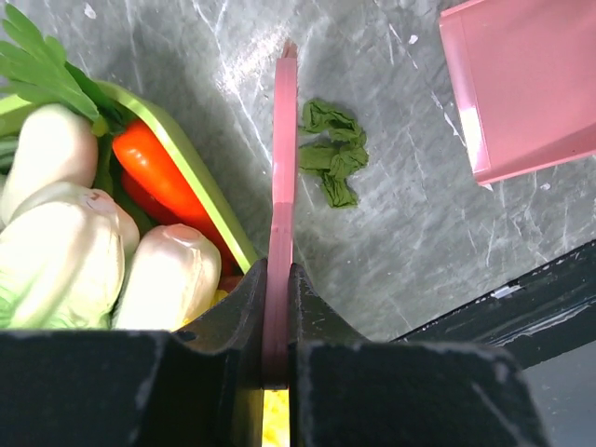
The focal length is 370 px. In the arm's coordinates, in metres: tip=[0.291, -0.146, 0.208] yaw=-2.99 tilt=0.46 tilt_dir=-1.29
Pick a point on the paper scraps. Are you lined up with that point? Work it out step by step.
Paper scraps: pixel (331, 154)
Where the gripper would land: (304, 160)
Offset right in the picture ≈ 0.022 m
Offset up in the picture ≈ 0.007 m
Picture right, in the arm's axes = (cos(yaw), sin(yaw)) = (cos(-2.99), sin(-2.99)) = (-0.989, -0.151)
Picture up, in the arm's axes = (-sin(yaw), cos(yaw)) = (0.151, -0.989)
Move = offset right * picture right + offset up * picture up = 0.022 * (-0.989, -0.151) + 0.007 * (0.151, -0.989) = (-0.021, -0.010) m
Target = tip + move = (0.291, -0.146) + (-0.021, -0.010) = (0.270, -0.156) m
Length of the move = sqrt((-0.021)^2 + (-0.010)^2) = 0.023 m
Lined up (within 0.02 m)? 0.023 >= 0.02, so no
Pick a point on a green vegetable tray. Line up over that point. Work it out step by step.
Green vegetable tray: pixel (199, 178)
Where the gripper would land: (304, 160)
Offset right in the picture ≈ -0.076 m
Offset up in the picture ≈ -0.004 m
Picture right, in the arm's axes = (cos(yaw), sin(yaw)) = (cos(-2.99), sin(-2.99)) = (-0.989, -0.151)
Picture up, in the arm's axes = (-sin(yaw), cos(yaw)) = (0.151, -0.989)
Move = offset right * picture right + offset up * picture up = -0.076 * (-0.989, -0.151) + (-0.004) * (0.151, -0.989) = (0.075, 0.015) m
Target = tip + move = (0.291, -0.146) + (0.075, 0.015) = (0.366, -0.131) m
Length of the move = sqrt(0.075^2 + 0.015^2) = 0.076 m
Lined up before moving (within 0.02 m)? 0.076 >= 0.02, so no
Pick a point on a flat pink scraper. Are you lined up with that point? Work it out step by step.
Flat pink scraper: pixel (280, 169)
Where the gripper would land: (304, 160)
Offset right in the picture ≈ -0.002 m
Offset up in the picture ≈ 0.037 m, after correcting for the viewing angle (in raw pixels, the point is below the landing spot)
Picture right, in the arm's axes = (cos(yaw), sin(yaw)) = (cos(-2.99), sin(-2.99)) = (-0.989, -0.151)
Picture up, in the arm's axes = (-sin(yaw), cos(yaw)) = (0.151, -0.989)
Move = offset right * picture right + offset up * picture up = -0.002 * (-0.989, -0.151) + 0.037 * (0.151, -0.989) = (0.008, -0.036) m
Target = tip + move = (0.291, -0.146) + (0.008, -0.036) = (0.299, -0.182) m
Length of the move = sqrt(0.008^2 + (-0.036)^2) = 0.037 m
Lined up (within 0.02 m)? 0.037 >= 0.02, so no
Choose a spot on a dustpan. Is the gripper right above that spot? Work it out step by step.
Dustpan: pixel (521, 84)
Where the gripper would land: (304, 160)
Offset right in the picture ≈ 0.169 m
Offset up in the picture ≈ 0.063 m
Picture right, in the arm's axes = (cos(yaw), sin(yaw)) = (cos(-2.99), sin(-2.99)) = (-0.989, -0.151)
Picture up, in the arm's axes = (-sin(yaw), cos(yaw)) = (0.151, -0.989)
Move = offset right * picture right + offset up * picture up = 0.169 * (-0.989, -0.151) + 0.063 * (0.151, -0.989) = (-0.158, -0.088) m
Target = tip + move = (0.291, -0.146) + (-0.158, -0.088) = (0.133, -0.234) m
Length of the move = sqrt((-0.158)^2 + (-0.088)^2) = 0.181 m
Lined up (within 0.02 m)? 0.181 >= 0.02, so no
